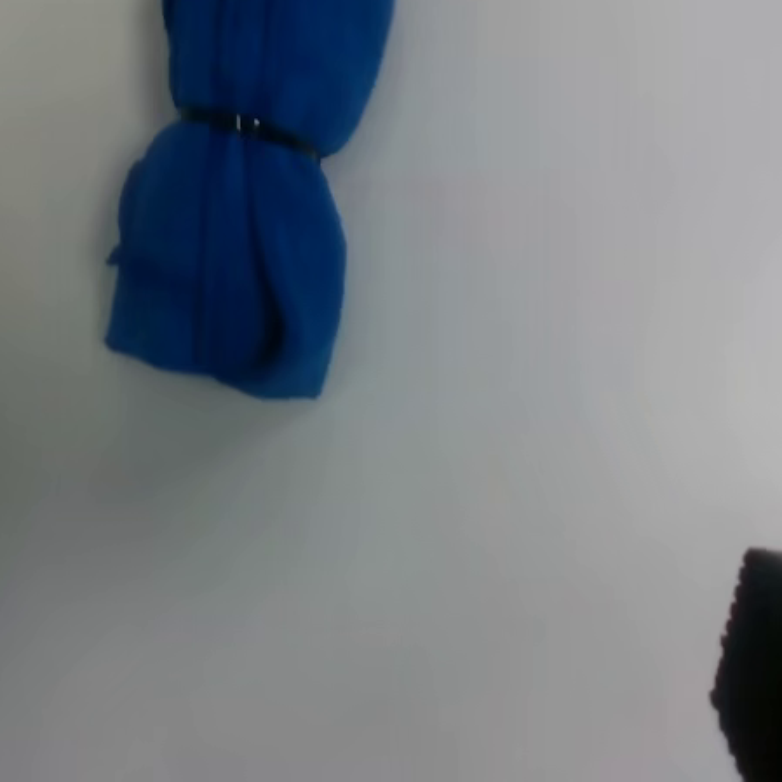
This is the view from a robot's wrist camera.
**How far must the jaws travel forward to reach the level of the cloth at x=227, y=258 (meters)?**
0.181

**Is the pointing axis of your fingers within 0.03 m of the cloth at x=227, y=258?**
yes

